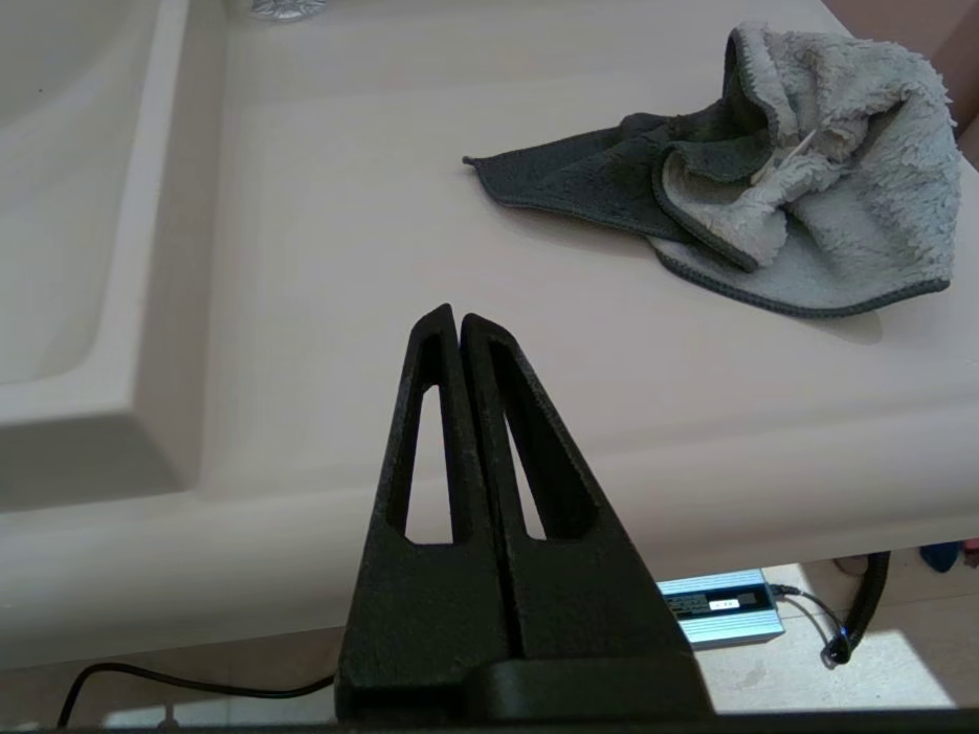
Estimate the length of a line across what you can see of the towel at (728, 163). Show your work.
Actual size ≈ 16.6 cm
Opposite edges: (562, 140), (958, 195)
Size in the image = √((958 − 562)² + (195 − 140)²) = 400 px
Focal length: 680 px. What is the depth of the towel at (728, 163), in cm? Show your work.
Depth = focal length × actual size ÷ size in the image = 680 × 16.6 ÷ 400 = 28.2 cm
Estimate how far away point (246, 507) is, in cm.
24.5
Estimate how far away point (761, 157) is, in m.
0.291
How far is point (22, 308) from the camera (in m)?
0.338
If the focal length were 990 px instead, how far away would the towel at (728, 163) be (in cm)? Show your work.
Depth = focal length × actual size ÷ size in the image = 990 × 16.6 ÷ 400 = 41.1 cm
